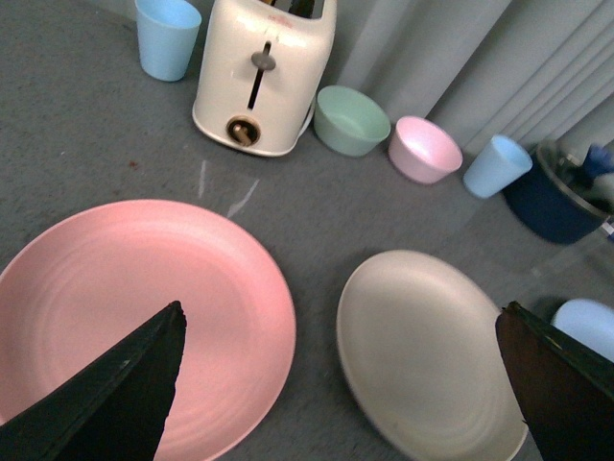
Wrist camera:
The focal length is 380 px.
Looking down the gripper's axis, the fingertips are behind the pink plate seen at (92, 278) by 7 in.
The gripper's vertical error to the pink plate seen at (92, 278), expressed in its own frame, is 5 in down.
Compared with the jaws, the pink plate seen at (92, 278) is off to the left.
